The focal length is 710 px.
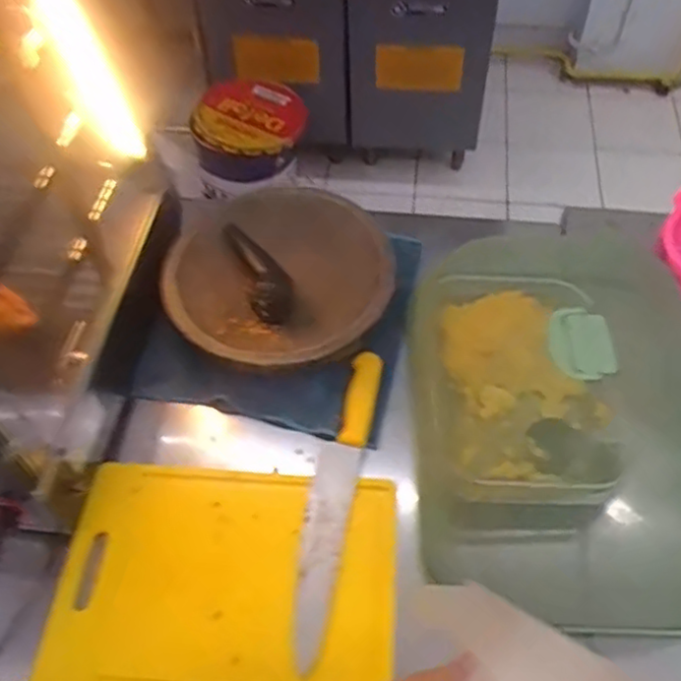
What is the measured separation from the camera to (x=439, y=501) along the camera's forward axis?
768mm

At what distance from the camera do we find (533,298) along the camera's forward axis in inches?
35.31

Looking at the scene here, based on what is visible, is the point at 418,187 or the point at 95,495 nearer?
the point at 95,495

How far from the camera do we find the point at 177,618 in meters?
0.733

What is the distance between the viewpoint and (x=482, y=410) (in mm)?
836

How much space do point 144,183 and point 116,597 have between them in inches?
19.32

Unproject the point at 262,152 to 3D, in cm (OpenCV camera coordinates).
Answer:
(-21.5, -51.8, 194.8)

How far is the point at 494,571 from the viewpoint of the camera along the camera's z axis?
0.748m

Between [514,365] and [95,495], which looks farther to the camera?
[514,365]

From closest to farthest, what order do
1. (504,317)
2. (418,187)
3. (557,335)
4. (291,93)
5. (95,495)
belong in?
(557,335)
(95,495)
(504,317)
(291,93)
(418,187)

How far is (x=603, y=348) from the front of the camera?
71.1cm

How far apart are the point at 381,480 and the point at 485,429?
133mm

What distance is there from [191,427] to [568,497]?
467 millimetres

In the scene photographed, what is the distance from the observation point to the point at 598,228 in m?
1.114

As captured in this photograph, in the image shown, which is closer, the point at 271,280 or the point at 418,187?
the point at 271,280

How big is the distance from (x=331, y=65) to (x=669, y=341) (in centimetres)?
132.1

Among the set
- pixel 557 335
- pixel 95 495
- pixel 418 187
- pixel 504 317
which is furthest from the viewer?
pixel 418 187

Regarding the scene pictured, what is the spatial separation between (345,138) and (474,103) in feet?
1.289

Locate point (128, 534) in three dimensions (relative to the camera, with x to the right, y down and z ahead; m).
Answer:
(-0.235, 0.215, 0.785)

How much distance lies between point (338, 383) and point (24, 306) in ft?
1.243

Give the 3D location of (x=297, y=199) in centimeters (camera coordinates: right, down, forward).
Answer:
(-5.7, -18.8, 94.5)

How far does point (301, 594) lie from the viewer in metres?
0.723

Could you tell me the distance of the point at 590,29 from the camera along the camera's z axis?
2.430m
